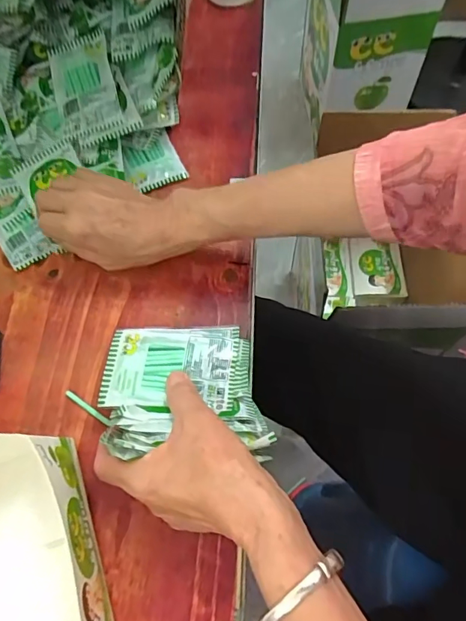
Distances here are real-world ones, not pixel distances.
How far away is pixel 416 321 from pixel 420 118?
12.57 inches

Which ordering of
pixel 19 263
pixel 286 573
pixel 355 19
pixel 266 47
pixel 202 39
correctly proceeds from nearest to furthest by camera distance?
pixel 286 573
pixel 19 263
pixel 202 39
pixel 355 19
pixel 266 47

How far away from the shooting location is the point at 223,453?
0.924ft

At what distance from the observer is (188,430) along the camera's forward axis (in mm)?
298

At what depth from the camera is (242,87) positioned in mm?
546

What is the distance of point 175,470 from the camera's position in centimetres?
28.7

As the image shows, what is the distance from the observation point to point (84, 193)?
0.401 meters

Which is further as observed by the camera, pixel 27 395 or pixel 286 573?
pixel 27 395

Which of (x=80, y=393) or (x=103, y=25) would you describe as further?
(x=103, y=25)

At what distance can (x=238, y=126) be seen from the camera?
52.7cm

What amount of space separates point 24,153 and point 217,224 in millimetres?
243

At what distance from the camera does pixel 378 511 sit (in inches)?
17.60

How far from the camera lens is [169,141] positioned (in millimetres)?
510

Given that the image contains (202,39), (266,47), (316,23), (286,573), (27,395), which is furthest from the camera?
(266,47)

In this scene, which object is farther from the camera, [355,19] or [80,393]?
[355,19]

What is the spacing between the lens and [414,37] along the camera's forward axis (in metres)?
0.997

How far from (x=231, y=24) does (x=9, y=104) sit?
307 mm

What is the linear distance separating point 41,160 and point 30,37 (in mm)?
146

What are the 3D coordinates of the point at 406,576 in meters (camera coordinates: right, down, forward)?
(0.167, 0.256, 0.444)

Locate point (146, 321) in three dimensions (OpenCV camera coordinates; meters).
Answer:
(-0.079, 0.010, 0.424)

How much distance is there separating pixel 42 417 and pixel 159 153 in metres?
0.294

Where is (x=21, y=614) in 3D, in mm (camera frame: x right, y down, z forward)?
(-143, 206, 314)

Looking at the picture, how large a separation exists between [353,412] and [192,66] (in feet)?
1.461
